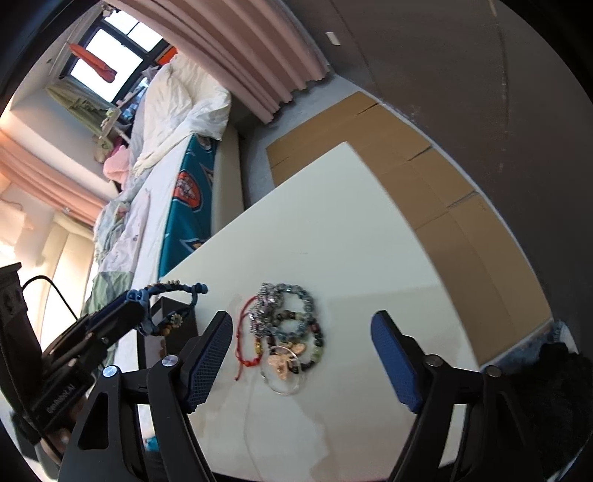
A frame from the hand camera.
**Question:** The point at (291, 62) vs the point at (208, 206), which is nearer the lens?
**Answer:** The point at (208, 206)

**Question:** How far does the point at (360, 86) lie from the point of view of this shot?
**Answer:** 1.048 m

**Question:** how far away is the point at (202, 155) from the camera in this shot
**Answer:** 0.874 m

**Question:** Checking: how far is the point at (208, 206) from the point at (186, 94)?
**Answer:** 1.024 m

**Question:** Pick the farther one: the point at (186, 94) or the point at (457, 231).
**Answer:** The point at (186, 94)

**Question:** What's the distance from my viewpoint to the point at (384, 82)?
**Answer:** 0.727 m

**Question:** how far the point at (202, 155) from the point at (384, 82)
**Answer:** 0.864 m

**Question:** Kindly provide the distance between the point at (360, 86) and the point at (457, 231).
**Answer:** 1.062 m

